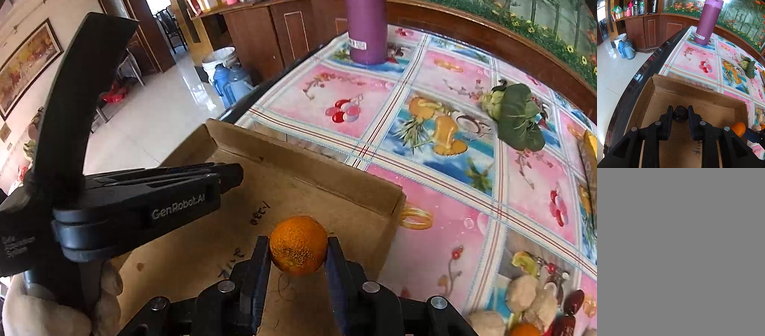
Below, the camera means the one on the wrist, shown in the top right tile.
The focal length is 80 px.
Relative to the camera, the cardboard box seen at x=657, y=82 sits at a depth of 13.9 cm.
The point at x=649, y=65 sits 18.6 cm from the camera.
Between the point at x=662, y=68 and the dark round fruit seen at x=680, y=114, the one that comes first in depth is the dark round fruit seen at x=680, y=114.
